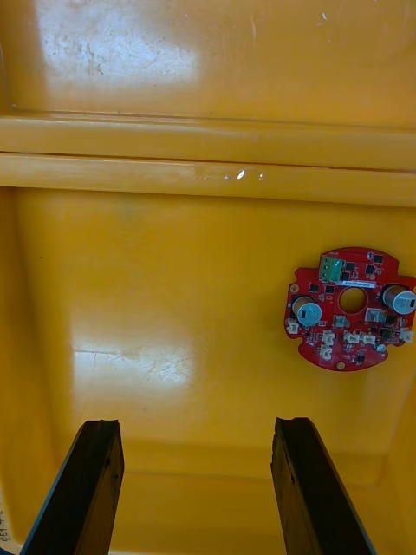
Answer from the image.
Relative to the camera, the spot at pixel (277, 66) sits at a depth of 194 mm.
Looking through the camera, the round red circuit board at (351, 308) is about 241 mm away.
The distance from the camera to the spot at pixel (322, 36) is 188 mm.
